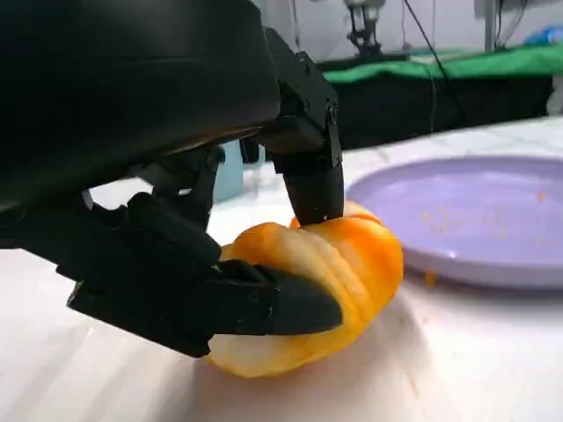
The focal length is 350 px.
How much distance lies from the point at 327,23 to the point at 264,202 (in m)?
1.248

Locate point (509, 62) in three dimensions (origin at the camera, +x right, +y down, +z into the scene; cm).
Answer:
(52.8, -35.5, 80.8)

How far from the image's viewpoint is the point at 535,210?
0.254 meters

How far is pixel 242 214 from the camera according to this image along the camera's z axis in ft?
1.181

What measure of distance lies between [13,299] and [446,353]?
29.0cm

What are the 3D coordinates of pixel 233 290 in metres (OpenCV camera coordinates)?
(-0.015, 0.022, 0.096)

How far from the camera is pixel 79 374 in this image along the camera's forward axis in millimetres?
172

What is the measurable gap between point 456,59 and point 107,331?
938 mm

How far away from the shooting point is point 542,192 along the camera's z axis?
27.5 centimetres

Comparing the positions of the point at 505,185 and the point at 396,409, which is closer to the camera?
the point at 396,409

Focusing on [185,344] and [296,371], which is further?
[296,371]

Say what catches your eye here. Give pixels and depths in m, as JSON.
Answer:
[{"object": "lavender plate", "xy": [475, 221], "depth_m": 0.253}]

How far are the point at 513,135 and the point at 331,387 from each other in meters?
0.503

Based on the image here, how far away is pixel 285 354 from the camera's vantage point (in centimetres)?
12.6

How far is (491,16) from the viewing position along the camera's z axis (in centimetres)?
136.9

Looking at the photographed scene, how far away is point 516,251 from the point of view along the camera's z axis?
21.2cm

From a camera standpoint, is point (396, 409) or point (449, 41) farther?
point (449, 41)

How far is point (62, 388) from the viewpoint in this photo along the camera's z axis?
0.165 meters
